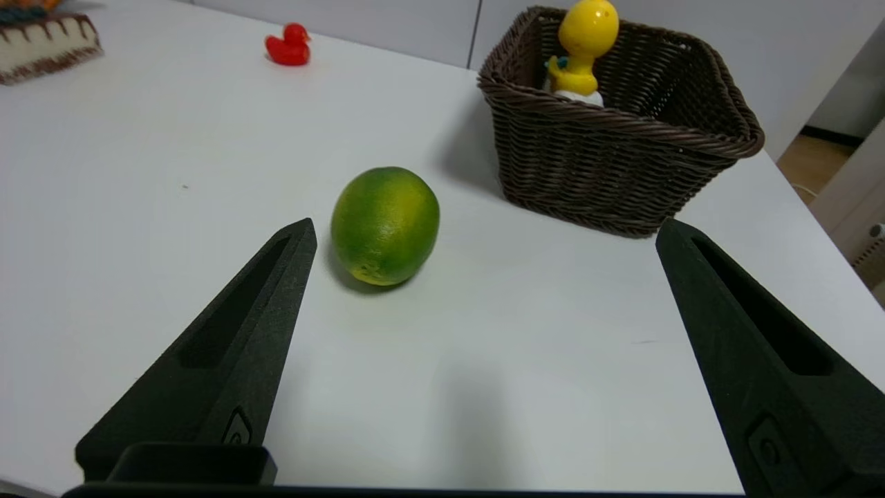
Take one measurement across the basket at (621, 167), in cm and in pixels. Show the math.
Actual size ≈ 17.5 cm
Edge pixels: (485, 99), (753, 155)
Size in the image = √((753 − 485)² + (155 − 99)²) = 274 px
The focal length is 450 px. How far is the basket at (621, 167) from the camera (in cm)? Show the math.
Depth = focal length × actual size / size in the image = 450 × 17.5 / 274 = 28.7 cm
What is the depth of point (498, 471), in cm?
21.2
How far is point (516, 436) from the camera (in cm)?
22.7
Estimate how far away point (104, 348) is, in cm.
22.5
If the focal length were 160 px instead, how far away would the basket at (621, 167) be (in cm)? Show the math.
Depth = focal length × actual size / size in the image = 160 × 17.5 / 274 = 10.2 cm
